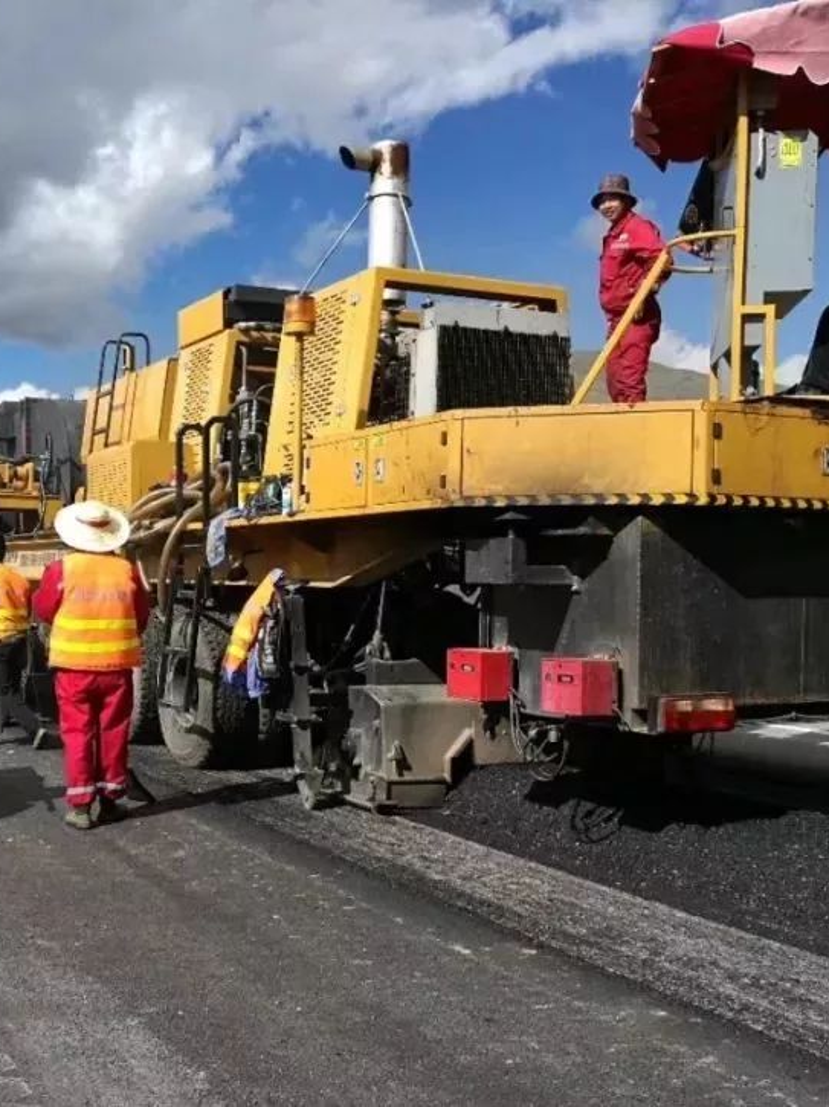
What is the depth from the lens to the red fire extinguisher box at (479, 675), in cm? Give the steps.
Opposite edges: (445, 675), (514, 675)
Actual size across the view ≈ 29.0 cm
Size in the image = 514 - 445 = 69 px
Focal length ≈ 1310 px
Distance from the camera = focal length * actual size / size in the image = 1310 * 29.0 / 69 = 550.6 cm
